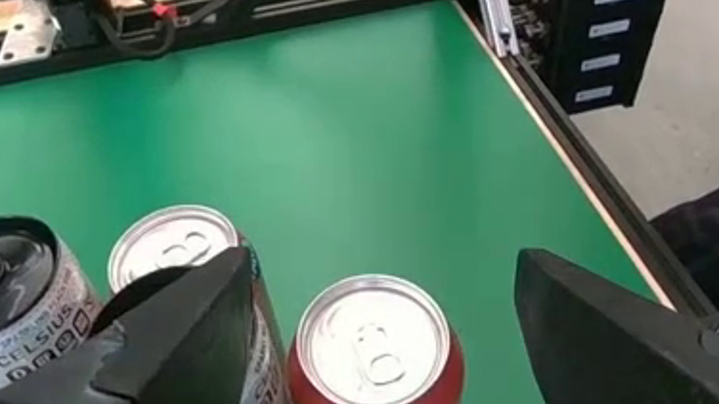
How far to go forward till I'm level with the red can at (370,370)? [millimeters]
77 mm.
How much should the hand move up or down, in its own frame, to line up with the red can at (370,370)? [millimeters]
Down 82 mm.
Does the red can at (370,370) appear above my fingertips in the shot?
No.
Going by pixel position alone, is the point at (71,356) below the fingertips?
Yes.
